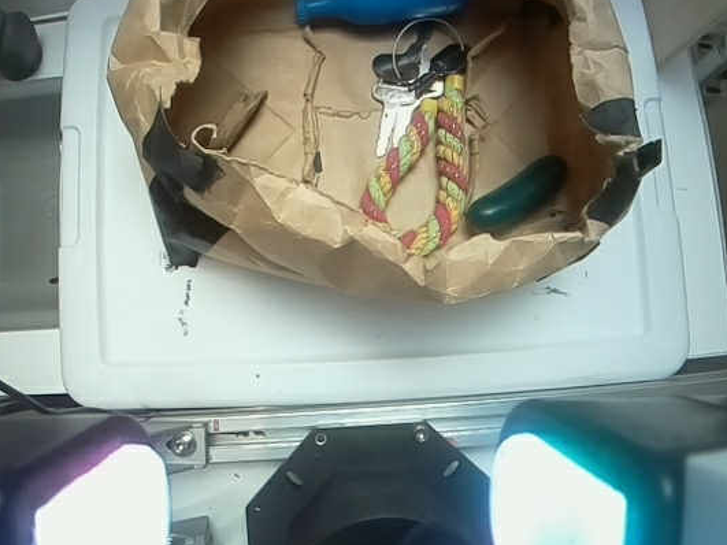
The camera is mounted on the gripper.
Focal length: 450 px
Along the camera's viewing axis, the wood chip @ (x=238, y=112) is 30.0 cm out.
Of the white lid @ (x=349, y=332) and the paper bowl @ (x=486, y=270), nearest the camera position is the paper bowl.
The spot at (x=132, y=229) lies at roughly 29.5 cm from the camera.
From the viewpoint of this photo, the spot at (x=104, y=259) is 29.2 cm away.
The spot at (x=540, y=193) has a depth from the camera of 28.8 cm.
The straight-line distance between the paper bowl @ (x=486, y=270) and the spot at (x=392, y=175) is 11.0 cm.
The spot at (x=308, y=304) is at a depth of 30.1 cm.
